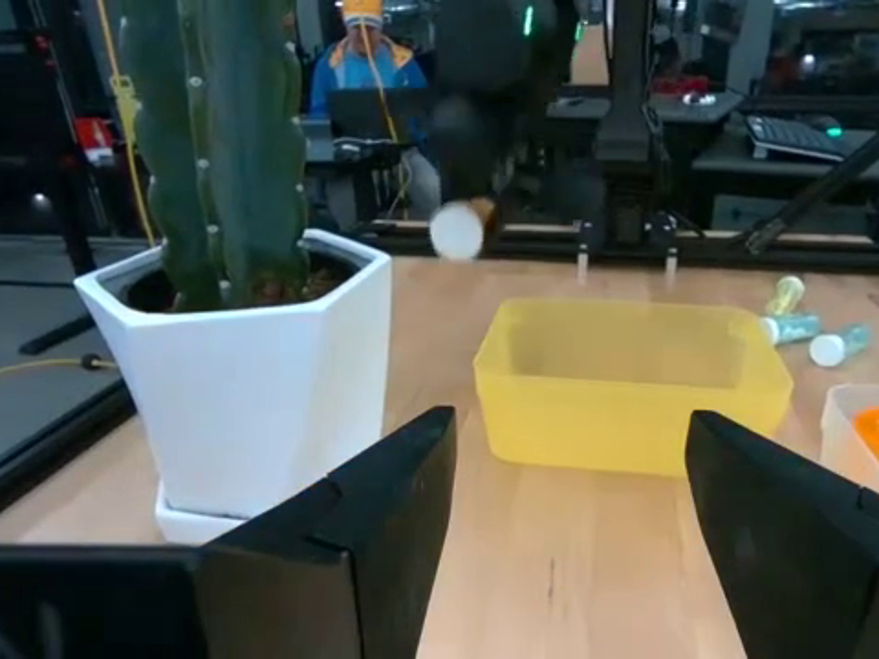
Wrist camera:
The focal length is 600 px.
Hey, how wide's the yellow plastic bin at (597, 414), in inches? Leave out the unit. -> 7.0
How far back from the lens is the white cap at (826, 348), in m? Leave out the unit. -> 0.490
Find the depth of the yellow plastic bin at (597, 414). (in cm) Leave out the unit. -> 35.1
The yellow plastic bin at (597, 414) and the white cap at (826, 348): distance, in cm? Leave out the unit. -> 25.3
